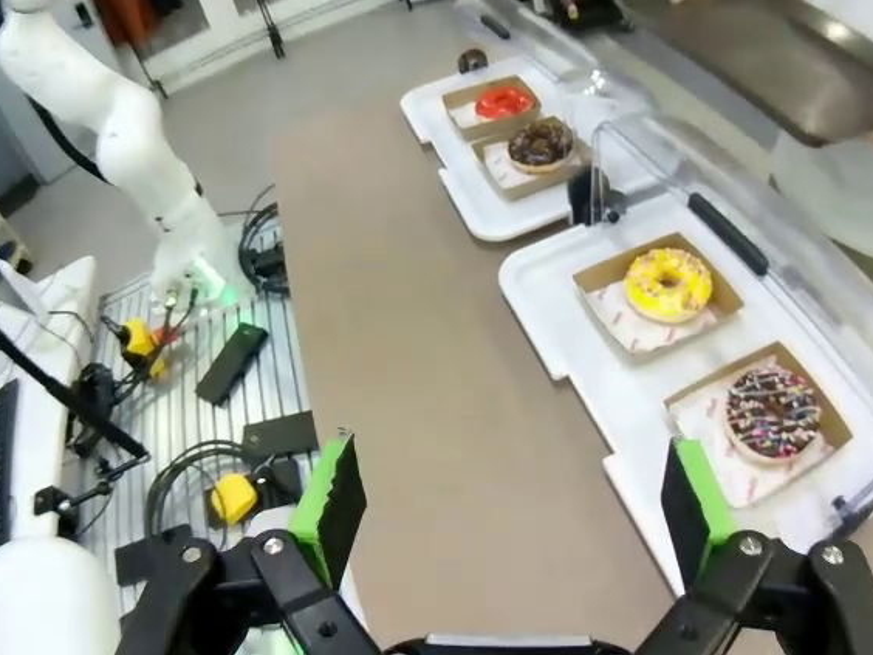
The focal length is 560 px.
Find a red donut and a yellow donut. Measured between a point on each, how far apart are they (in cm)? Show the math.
Red donut: at (502, 102), depth ≈ 87.6 cm
Yellow donut: at (666, 284), depth ≈ 60.2 cm
Gap in the image plane ≈ 34.8 cm
Depth gap = 87.6 − 60.2 = 27.4 cm
Straight-line distance = √(gap in the image plane² + depth gap²) = √(34.8² + 27.4²) = 44.3 cm
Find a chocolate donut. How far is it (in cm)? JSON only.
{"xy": [773, 409], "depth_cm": 45.6}
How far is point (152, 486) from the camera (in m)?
0.688
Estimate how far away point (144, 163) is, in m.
0.729
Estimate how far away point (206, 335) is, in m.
0.912
